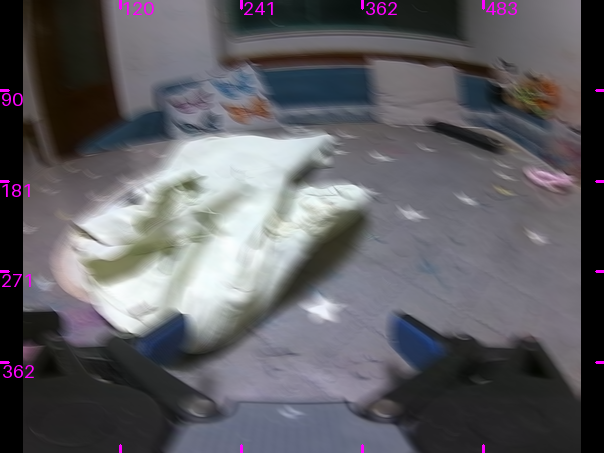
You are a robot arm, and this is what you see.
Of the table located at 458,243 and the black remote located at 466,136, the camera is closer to the table.
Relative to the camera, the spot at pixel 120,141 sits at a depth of 1.4 m.
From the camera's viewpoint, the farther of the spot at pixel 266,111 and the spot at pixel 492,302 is the spot at pixel 266,111.
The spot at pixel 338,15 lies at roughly 2.2 m from the camera.
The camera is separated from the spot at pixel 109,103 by 2.0 m.
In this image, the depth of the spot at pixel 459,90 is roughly 1.6 m.
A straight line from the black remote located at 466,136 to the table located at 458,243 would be 0.4 m long.
